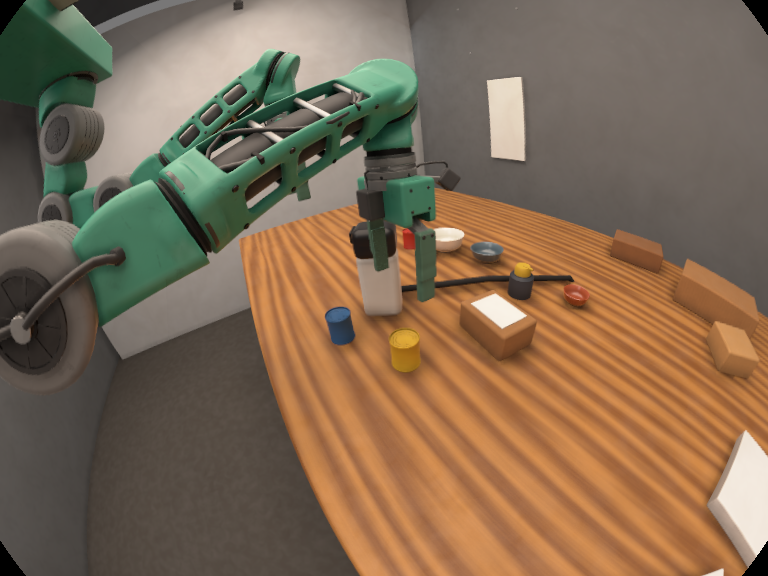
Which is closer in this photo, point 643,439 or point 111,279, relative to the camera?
point 111,279

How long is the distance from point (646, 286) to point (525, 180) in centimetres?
128.1

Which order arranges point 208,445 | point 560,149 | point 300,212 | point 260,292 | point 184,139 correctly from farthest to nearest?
point 300,212 > point 560,149 > point 208,445 > point 260,292 > point 184,139

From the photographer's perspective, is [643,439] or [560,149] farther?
[560,149]

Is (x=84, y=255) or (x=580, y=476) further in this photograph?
(x=580, y=476)

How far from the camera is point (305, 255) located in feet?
3.197

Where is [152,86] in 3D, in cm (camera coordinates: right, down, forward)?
(-158.8, -138.2, 105.1)

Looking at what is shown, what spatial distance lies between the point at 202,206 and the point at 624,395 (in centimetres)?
60.2

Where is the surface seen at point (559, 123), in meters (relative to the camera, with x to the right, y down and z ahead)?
(1.039, -0.974, 1.206)

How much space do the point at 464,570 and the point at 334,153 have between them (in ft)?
1.494

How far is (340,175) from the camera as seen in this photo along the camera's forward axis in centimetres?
210.6

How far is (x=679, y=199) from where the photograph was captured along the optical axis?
29.53 inches

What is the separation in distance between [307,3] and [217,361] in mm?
2782

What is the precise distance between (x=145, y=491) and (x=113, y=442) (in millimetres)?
533

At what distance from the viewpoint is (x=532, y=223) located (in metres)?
1.047

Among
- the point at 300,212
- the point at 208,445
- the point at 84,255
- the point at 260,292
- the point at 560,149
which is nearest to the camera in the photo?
the point at 84,255

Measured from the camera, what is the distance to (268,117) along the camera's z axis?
0.637 feet

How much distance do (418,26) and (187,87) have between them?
1952mm

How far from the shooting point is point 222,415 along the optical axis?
121.4 centimetres

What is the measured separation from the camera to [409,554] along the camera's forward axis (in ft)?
0.682

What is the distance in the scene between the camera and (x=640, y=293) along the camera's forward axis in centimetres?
54.1

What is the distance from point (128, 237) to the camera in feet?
0.362

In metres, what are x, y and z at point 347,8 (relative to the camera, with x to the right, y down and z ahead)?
(-0.300, -2.296, 1.431)
